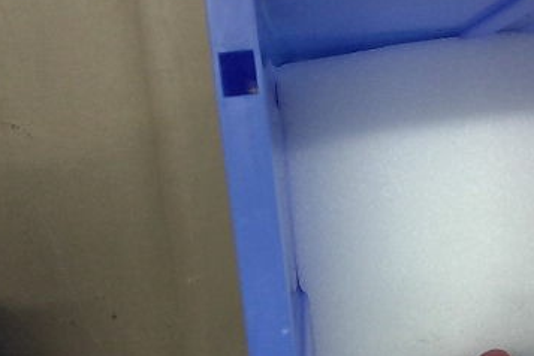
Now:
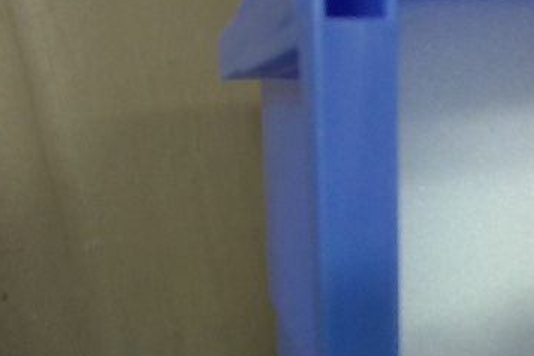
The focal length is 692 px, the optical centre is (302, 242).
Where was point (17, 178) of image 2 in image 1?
[135, 213]
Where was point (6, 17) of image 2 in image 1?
[141, 70]
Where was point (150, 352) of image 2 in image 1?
out of view
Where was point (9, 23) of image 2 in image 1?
[143, 75]
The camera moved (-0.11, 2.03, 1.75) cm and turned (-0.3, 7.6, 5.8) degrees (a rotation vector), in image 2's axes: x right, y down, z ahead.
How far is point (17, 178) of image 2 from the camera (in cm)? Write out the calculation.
Match in image 1: (135, 213)
Lens distortion: small
Corrected for the turn = (135, 213) rotated by (0.3, -7.6, -5.8) degrees = (32, 231)
Disparity in y = 231 - 178 = 53 px
Pixels from centre = 231 - 242 = -11 px
Depth = (focal length × move down - pixels from centre × move ahead) / disparity = (692 × 2.03 - (-11) × 1.75) / 53 = (1404.76 - (-19.25)) / 53 = 1424.01 / 53 = 26.9 cm
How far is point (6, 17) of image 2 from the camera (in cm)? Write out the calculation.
Match in image 1: (141, 70)
Lens distortion: small
Corrected for the turn = (141, 70) rotated by (0.3, -7.6, -5.8) degrees = (23, 81)
Disparity in y = 81 - 17 = 64 px
Pixels from centre = 81 - 242 = -161 px
Depth = (focal length × move down - pixels from centre × move ahead) / disparity = (692 × 2.03 - (-161) × 1.75) / 64 = (1404.76 - (-281.75)) / 64 = 1686.51 / 64 = 26.4 cm
